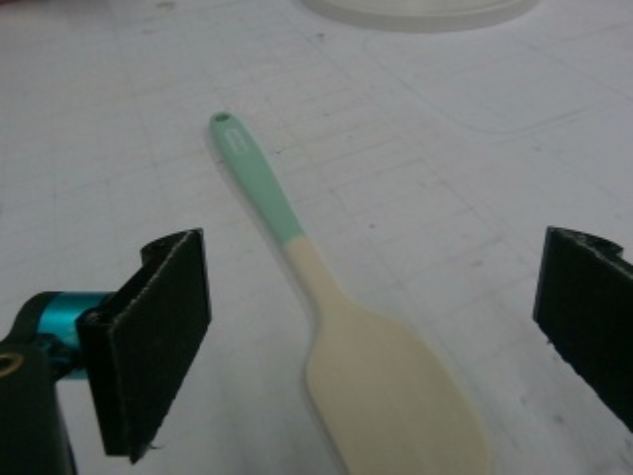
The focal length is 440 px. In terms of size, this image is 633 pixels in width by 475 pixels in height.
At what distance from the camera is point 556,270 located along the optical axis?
0.304ft

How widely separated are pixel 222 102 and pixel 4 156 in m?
0.119

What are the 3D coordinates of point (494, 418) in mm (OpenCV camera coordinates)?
(52, 53, 126)

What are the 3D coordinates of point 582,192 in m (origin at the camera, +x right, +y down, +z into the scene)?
(0.117, -0.020, 0.187)

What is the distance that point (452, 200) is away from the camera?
188 mm

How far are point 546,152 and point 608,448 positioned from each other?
137 millimetres

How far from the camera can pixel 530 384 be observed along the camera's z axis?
13.2 cm

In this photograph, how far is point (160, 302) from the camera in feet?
0.266

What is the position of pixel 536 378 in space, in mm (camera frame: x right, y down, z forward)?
(68, 44, 133)

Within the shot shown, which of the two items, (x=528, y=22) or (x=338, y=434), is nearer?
(x=338, y=434)

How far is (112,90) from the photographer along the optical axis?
27.6 cm

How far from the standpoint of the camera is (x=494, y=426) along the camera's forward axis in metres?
0.124

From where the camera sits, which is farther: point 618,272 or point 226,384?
point 226,384

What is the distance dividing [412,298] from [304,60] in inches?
7.75

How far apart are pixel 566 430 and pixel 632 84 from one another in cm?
21.8

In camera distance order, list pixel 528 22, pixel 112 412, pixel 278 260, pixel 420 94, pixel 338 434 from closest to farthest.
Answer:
pixel 112 412 → pixel 338 434 → pixel 278 260 → pixel 420 94 → pixel 528 22

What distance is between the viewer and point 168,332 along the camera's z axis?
84mm

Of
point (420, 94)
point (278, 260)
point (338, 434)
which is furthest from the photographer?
point (420, 94)

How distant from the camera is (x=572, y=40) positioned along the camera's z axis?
0.940ft

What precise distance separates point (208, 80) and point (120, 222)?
5.00 inches

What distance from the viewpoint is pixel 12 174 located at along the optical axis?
0.223 metres

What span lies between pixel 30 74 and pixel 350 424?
0.315 meters

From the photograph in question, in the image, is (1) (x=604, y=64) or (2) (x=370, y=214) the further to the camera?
(1) (x=604, y=64)
